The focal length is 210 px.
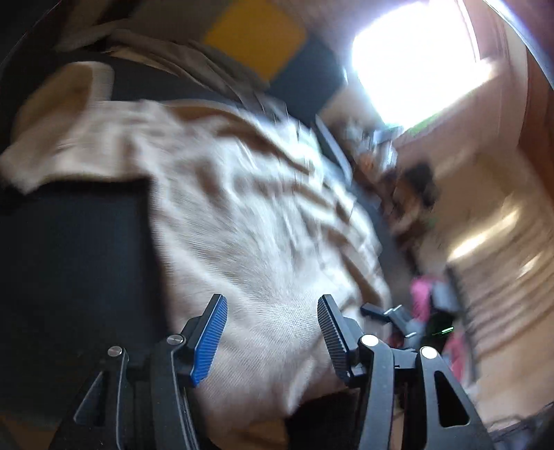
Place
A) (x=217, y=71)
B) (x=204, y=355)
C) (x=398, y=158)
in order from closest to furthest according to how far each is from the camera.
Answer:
(x=204, y=355) < (x=217, y=71) < (x=398, y=158)

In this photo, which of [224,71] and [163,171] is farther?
[224,71]

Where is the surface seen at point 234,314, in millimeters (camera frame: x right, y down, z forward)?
(-32, 66, 178)

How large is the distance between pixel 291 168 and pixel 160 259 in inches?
11.90

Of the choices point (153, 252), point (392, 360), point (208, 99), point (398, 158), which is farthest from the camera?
point (398, 158)

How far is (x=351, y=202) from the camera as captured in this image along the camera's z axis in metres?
0.598

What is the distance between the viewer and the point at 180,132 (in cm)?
23.9

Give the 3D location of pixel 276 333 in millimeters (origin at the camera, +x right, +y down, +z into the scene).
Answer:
(5, 93, 195)

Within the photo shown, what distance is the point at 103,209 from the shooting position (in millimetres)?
144

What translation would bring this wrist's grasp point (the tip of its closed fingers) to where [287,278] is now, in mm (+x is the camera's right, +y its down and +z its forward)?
(19, 12, 116)

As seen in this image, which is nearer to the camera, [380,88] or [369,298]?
[369,298]

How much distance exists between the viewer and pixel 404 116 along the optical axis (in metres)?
1.313

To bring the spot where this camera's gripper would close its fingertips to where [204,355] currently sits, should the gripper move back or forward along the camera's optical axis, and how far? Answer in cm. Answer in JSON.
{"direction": "back", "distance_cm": 5.3}

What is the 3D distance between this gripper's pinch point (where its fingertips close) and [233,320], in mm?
65

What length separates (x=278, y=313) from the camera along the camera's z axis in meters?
0.212

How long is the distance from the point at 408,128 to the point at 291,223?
5.791 feet

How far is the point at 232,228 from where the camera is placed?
0.739 ft

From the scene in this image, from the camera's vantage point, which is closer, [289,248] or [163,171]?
[163,171]

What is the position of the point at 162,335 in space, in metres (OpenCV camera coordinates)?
(-0.086, 0.075, 0.139)

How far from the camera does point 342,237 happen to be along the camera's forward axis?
0.391 meters

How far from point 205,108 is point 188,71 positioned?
448mm

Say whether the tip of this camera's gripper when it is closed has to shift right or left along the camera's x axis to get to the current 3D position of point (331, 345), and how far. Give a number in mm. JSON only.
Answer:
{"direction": "right", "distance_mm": 27}

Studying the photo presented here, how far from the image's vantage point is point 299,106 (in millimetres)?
883

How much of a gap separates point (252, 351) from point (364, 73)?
1579mm

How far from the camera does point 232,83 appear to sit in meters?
0.605

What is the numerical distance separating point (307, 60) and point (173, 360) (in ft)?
3.561

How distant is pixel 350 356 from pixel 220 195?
21.0 cm
